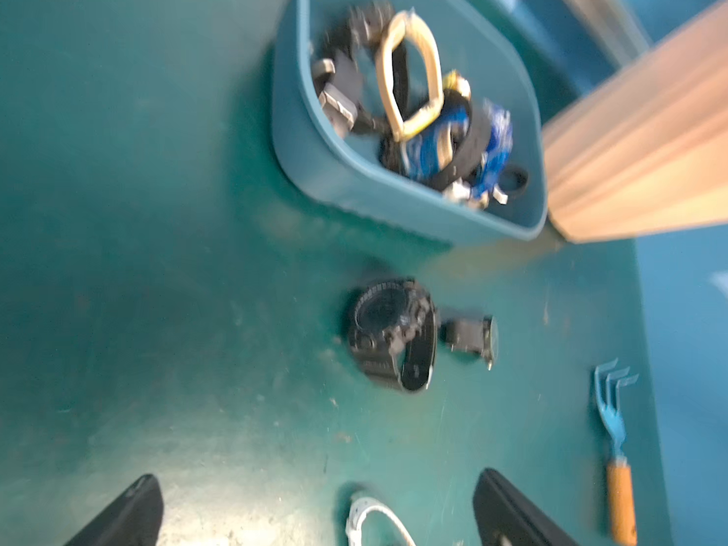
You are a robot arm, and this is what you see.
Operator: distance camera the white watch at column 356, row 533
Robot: I'd estimate 202 millimeters.
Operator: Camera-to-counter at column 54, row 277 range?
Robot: About 132 millimeters from the camera.
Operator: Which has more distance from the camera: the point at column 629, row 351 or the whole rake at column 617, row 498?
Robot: The point at column 629, row 351 is the more distant one.
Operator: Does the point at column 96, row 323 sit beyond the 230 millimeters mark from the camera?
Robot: no
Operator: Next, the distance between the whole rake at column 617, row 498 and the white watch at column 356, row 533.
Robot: Roughly 383 millimeters in a straight line.
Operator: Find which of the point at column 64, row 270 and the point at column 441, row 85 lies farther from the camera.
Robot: My answer is the point at column 441, row 85.
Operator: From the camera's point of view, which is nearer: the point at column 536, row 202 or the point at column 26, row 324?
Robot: The point at column 26, row 324, by the look of it.
